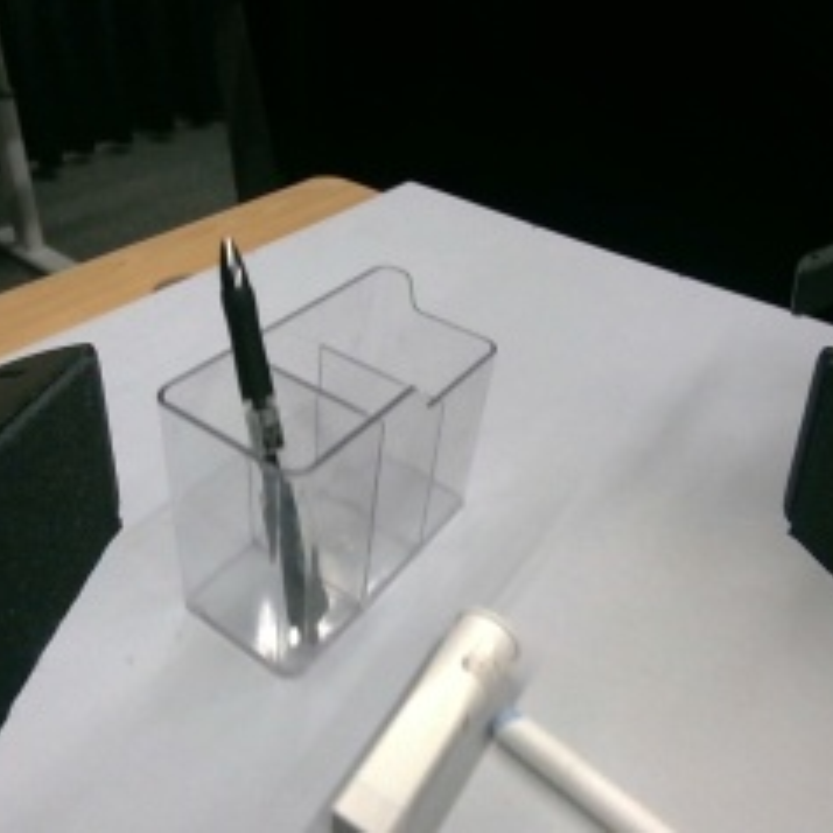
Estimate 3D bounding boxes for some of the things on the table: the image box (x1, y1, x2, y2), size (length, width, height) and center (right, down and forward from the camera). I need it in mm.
- clear plastic pen holder: [161, 266, 497, 676]; [133, 71, 101]; [-29, 17, 299] mm

